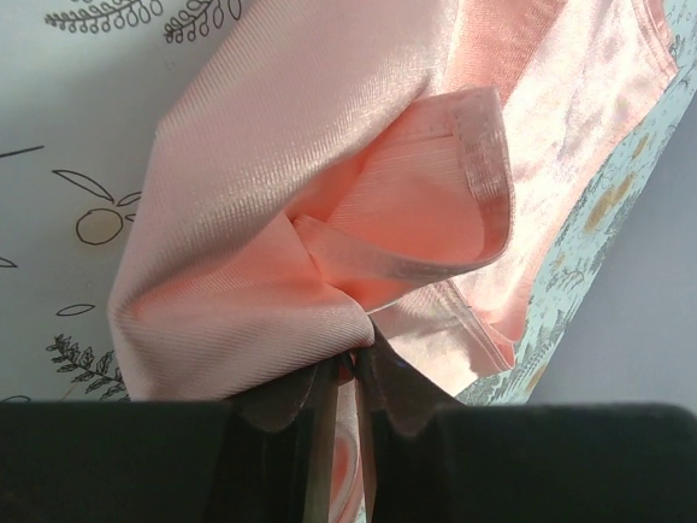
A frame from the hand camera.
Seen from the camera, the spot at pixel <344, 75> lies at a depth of 4.1 in.
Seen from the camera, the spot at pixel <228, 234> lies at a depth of 3.8 in.
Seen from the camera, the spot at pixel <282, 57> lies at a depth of 3.8 in.
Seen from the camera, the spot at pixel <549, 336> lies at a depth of 18.1 in.
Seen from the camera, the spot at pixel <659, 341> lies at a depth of 19.0 in.
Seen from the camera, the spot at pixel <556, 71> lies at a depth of 7.3 in.
